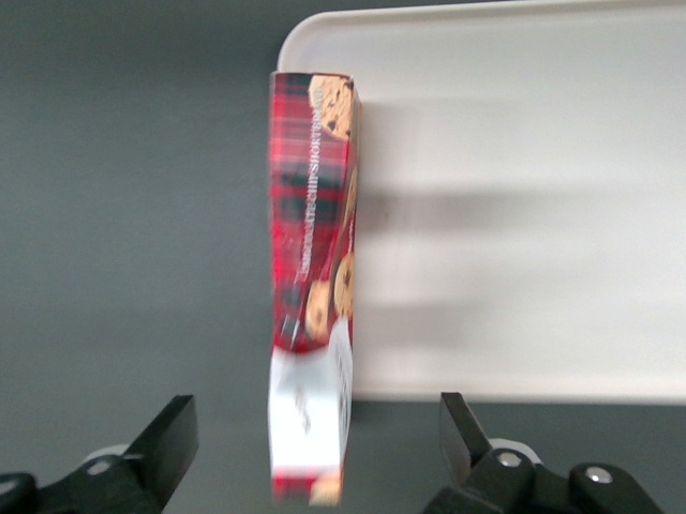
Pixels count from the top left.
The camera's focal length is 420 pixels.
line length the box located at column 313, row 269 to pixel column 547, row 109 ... 0.19 meters
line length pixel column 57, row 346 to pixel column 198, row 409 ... 0.12 meters
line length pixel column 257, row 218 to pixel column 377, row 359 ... 0.13 meters
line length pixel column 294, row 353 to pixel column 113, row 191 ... 0.19 meters
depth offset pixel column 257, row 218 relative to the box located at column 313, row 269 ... 0.10 meters
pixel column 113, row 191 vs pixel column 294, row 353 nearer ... pixel column 294, row 353
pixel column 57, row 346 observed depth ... 0.32 meters
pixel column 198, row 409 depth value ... 0.32 meters
